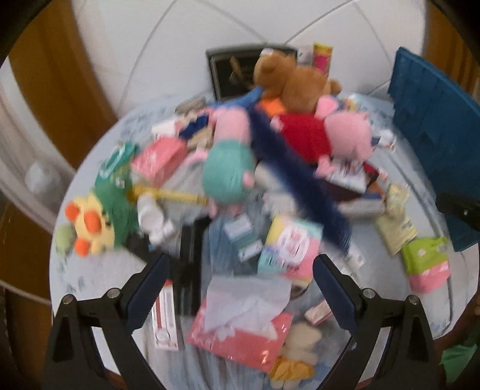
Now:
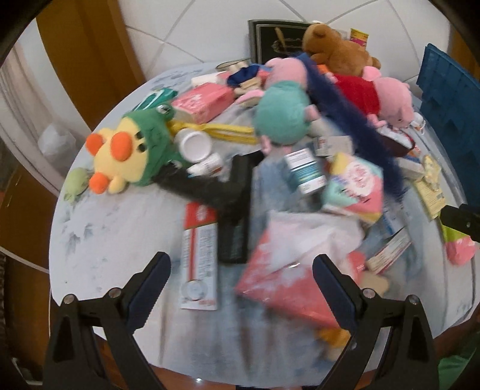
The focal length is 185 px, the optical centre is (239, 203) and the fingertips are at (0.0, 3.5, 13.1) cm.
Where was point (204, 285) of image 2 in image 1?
[169, 332]
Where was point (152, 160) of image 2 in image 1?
[118, 231]
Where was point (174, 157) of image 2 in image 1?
[136, 227]
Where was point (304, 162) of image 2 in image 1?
[244, 228]
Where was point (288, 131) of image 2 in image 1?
[229, 196]
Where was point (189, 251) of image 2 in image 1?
[155, 307]
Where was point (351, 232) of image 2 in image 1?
[278, 298]
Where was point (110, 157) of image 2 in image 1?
[85, 229]
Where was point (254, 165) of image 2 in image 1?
[203, 228]
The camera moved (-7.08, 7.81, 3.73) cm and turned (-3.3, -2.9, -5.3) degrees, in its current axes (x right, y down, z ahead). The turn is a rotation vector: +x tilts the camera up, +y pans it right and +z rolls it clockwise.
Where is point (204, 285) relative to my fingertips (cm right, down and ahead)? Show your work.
Same point in image 1: (169, 332)
Lens distortion: too large to triangulate
Estimated depth ≈ 18.7 cm
Right of the camera ≈ -3.8 cm
Down from the camera ≈ 9.0 cm
Offset = (right, down, depth) − fingertips = (-3.8, 9.0, 18.7) − (0.0, 3.5, 13.1) = (-3.8, 5.5, 5.6) cm
If I closed now, would that point be between the fingertips? no
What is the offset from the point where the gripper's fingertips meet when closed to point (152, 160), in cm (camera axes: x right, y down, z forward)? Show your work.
Same point in image 1: (118, 231)
Lens distortion: too large to triangulate
Estimated depth ≈ 24.2 cm
Right of the camera ≈ -12.6 cm
Down from the camera ≈ -6.2 cm
Offset = (right, down, depth) − fingertips = (-12.6, -6.2, 24.2) − (0.0, 3.5, 13.1) = (-12.6, -9.7, 11.1) cm
If I closed now, would that point be between the fingertips? no
